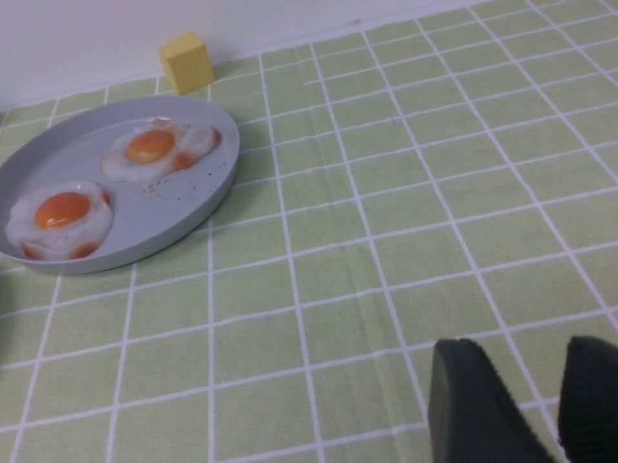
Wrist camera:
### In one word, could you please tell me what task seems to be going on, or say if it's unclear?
Unclear

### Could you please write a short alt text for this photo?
Two egg-like items with orange yolks sit on a grey plate on a green tiled surface.

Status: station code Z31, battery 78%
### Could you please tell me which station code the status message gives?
The station code is Z31.

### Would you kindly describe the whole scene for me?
A round grey plate holding what look like two fried eggs rests at the left on a green tiled surface with pale grid lines. A small yellow block sits just behind the plate. Two dark gripper fingers show at the bottom right, and most of the surface is empty.

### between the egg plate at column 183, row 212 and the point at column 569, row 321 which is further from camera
The egg plate at column 183, row 212.

